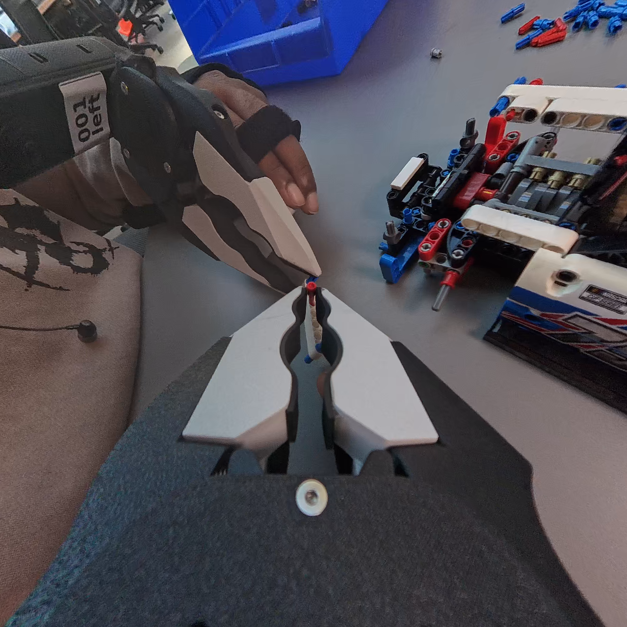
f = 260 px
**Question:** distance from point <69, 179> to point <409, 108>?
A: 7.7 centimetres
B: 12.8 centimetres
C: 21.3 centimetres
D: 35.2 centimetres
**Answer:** D

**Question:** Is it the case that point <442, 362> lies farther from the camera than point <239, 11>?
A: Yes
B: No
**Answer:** B

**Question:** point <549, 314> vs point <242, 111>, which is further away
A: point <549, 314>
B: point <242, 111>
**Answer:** B

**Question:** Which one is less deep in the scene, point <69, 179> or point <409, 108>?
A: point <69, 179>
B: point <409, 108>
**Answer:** B

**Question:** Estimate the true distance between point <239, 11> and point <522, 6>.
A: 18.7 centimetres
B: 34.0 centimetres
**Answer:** B

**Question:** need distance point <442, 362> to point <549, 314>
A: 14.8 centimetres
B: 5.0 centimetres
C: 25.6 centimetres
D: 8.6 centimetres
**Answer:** B

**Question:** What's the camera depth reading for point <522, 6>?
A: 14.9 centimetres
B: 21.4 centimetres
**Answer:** B

